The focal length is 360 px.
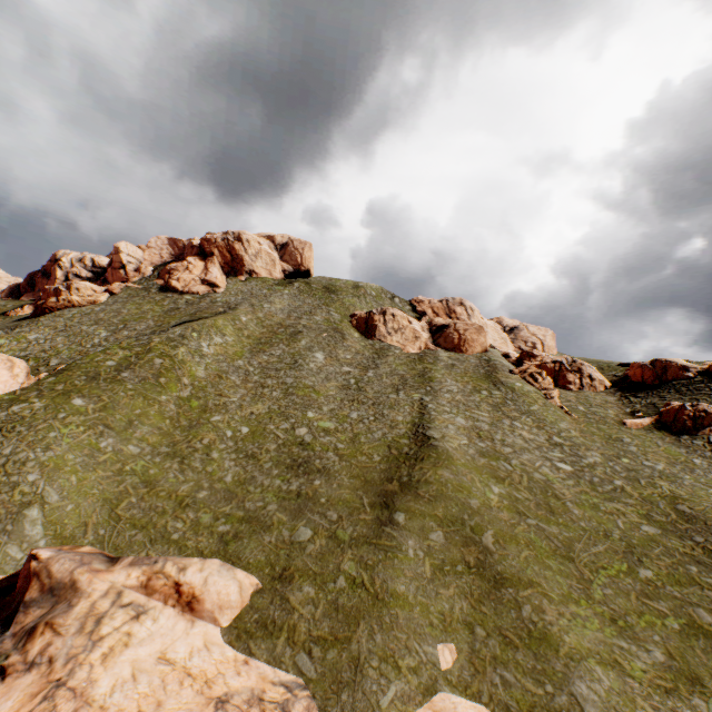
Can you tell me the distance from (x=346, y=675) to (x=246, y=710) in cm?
451

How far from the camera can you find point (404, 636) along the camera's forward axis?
17.2m

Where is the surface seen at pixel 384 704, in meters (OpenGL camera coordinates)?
(1.17, -14.34, -14.63)

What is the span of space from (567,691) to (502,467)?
16833mm

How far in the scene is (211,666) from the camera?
1501 centimetres

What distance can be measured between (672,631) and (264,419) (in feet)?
108

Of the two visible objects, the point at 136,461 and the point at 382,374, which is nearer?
the point at 136,461

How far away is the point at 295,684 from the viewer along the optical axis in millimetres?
15086

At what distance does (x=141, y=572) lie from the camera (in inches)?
719

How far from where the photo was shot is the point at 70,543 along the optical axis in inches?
843

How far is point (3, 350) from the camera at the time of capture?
160 ft

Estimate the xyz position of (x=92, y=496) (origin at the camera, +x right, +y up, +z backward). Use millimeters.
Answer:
(-18038, -9648, -24406)

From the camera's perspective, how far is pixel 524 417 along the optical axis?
40.3 m

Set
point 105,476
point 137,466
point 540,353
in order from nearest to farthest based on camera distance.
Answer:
point 105,476 < point 137,466 < point 540,353

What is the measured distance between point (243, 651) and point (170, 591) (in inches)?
183

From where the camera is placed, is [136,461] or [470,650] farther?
[136,461]

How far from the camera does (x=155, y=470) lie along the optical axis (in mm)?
28609

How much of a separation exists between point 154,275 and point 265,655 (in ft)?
258

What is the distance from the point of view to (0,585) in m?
18.0

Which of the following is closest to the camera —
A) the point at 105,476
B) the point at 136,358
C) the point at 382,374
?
the point at 105,476

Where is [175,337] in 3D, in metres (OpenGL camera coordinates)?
(-23.07, 2.34, -45.44)

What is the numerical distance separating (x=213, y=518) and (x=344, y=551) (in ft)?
32.2

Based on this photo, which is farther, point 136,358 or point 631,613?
point 136,358
